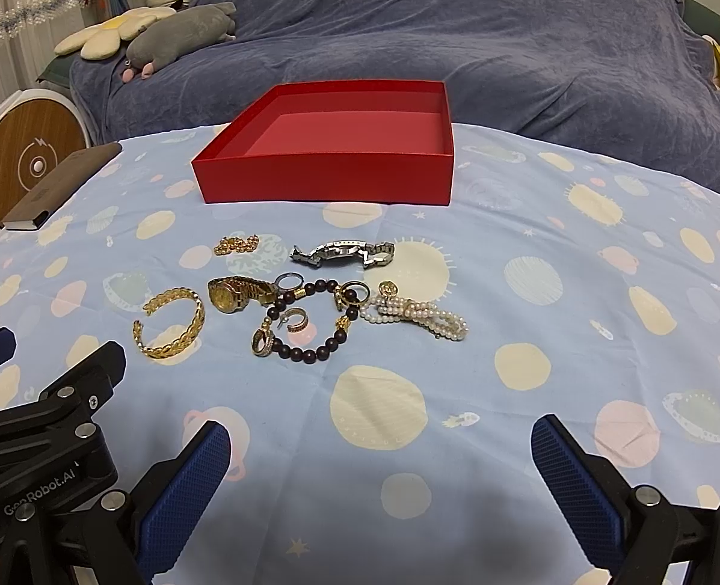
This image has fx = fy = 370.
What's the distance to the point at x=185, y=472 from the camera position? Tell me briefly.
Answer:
Its depth is about 7.8 cm.
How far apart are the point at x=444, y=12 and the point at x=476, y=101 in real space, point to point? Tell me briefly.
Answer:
Straight line: 47.7 cm.
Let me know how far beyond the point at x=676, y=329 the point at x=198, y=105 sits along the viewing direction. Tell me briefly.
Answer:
Around 67.9 cm, I think.
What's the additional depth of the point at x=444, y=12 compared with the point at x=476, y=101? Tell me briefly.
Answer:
It's 15.7 cm deeper.
